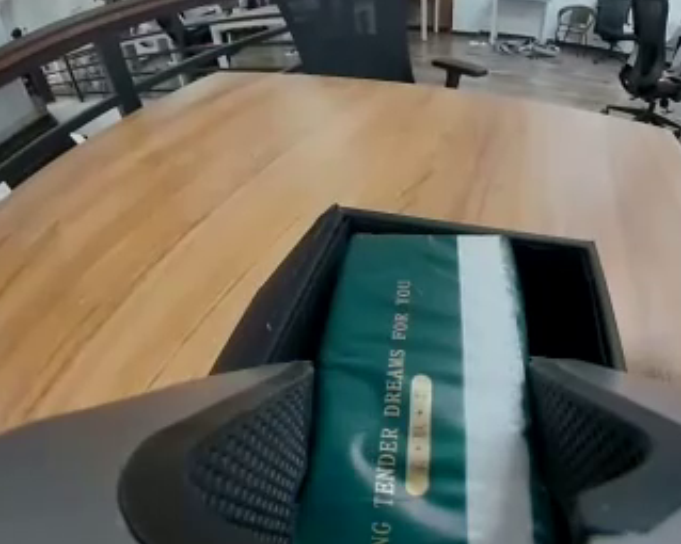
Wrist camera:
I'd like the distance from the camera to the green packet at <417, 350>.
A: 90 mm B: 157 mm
A
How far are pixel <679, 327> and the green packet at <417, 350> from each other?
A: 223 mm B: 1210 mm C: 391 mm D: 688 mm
A
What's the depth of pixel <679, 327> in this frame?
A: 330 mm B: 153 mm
B
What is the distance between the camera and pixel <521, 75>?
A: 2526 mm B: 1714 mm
A
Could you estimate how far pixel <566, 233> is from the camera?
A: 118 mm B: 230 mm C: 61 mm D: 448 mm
B
